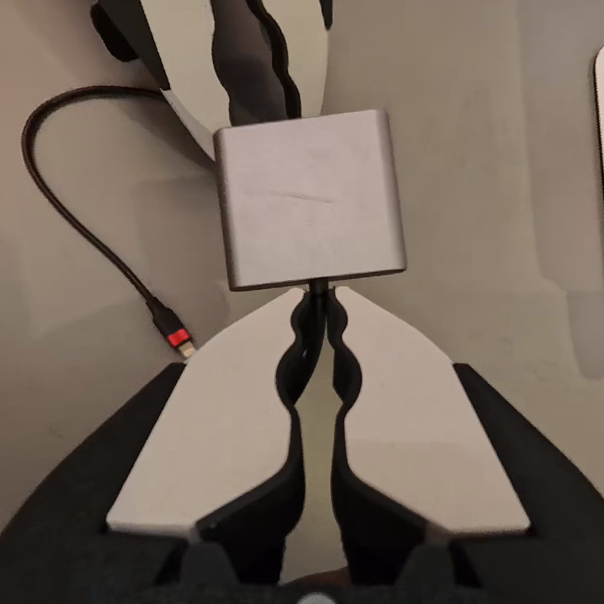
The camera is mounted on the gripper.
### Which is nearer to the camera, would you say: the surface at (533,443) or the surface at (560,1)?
surface at (533,443)

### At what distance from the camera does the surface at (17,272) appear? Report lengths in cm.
20.4

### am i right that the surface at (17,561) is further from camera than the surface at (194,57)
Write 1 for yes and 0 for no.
0

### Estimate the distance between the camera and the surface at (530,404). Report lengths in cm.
26.1

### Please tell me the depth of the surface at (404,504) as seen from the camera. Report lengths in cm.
6.3

